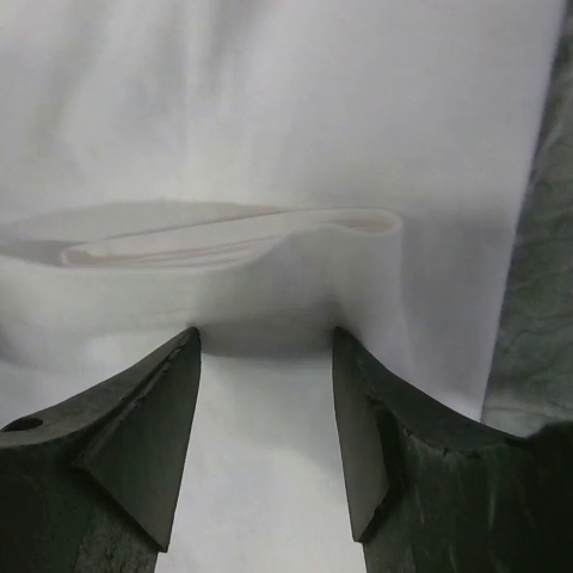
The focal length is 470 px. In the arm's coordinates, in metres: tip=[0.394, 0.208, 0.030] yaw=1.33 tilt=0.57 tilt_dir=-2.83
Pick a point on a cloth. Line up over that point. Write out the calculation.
Cloth: at (263, 173)
Going straight down, the gripper lands at: (275, 328)
Error right in the image: about -0.002 m
Error up in the image: about 0.052 m
Image right, in the arm's axes = (cos(yaw), sin(yaw)) = (cos(1.33), sin(1.33)) = (0.238, 0.971)
Image up, in the arm's axes = (-sin(yaw), cos(yaw)) = (-0.971, 0.238)
Move = error right * image right + error up * image up = -0.002 * (0.238, 0.971) + 0.052 * (-0.971, 0.238) = (-0.051, 0.010) m
Goal = tip + move = (0.394, 0.208) + (-0.051, 0.010) = (0.343, 0.218) m
Length of the move = sqrt((-0.051)^2 + 0.010^2) = 0.052 m
Lined up to begin with (within 0.02 m)? 0.052 >= 0.02, so no
